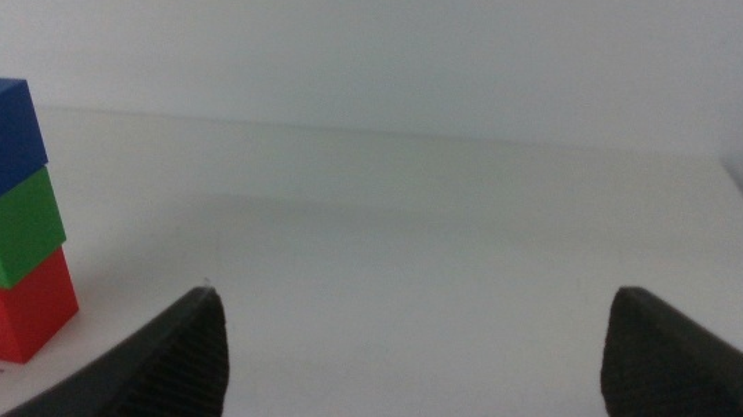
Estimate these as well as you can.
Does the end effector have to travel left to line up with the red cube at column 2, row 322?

yes

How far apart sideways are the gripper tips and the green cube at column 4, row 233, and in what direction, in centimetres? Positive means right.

-21.0

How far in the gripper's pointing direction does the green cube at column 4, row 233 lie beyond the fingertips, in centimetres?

20.2

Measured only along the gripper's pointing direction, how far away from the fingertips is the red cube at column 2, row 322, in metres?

0.196

